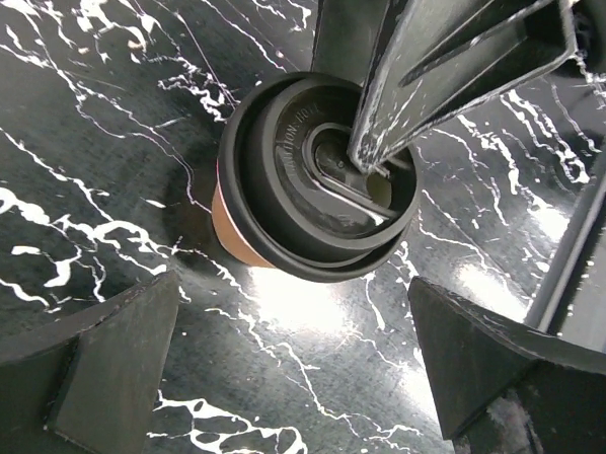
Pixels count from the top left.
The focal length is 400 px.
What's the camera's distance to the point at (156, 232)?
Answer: 22.8 centimetres
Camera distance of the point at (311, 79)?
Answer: 15.5 centimetres
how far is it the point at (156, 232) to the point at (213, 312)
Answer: 5.8 centimetres
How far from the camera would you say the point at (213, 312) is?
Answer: 23.7 centimetres
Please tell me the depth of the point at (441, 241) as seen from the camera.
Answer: 30.8 centimetres
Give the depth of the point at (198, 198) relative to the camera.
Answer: 23.9 centimetres
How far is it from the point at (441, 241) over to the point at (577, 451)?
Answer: 25.4 centimetres
